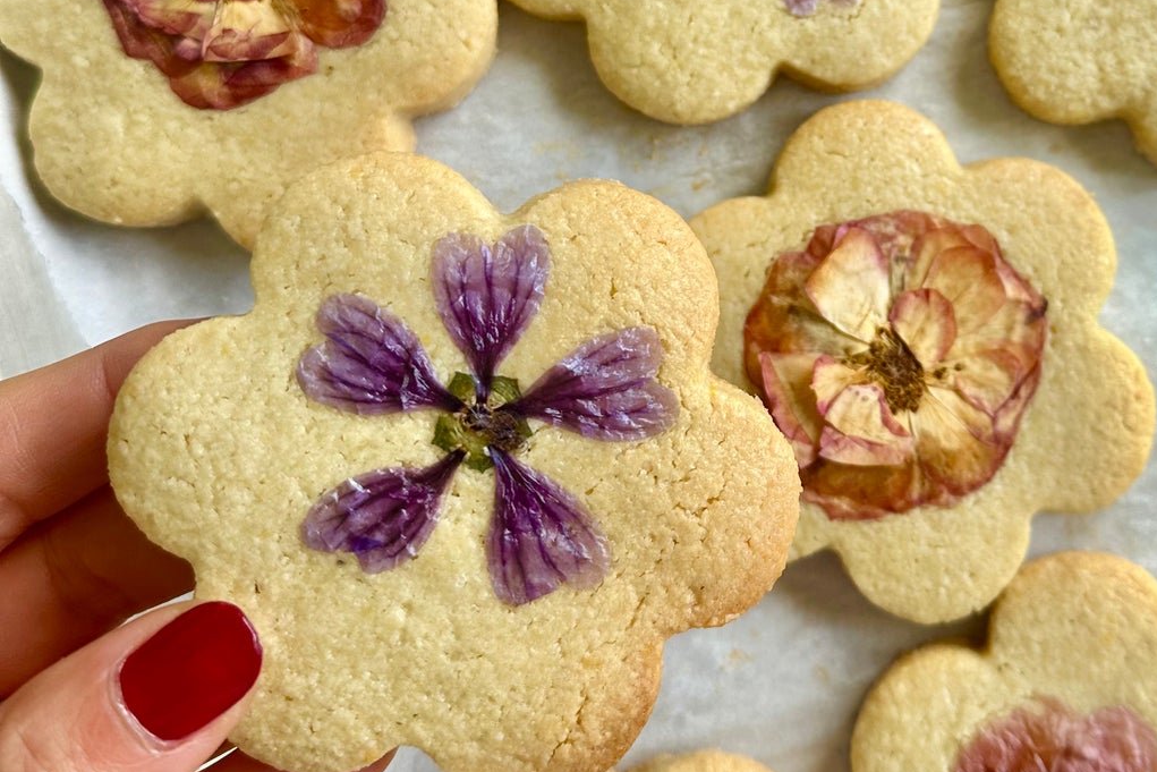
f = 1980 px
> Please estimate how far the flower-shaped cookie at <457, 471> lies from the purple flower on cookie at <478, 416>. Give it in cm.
0.6 centimetres.
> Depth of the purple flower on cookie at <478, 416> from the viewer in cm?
21.4 centimetres.
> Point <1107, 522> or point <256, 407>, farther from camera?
Point <1107, 522>.
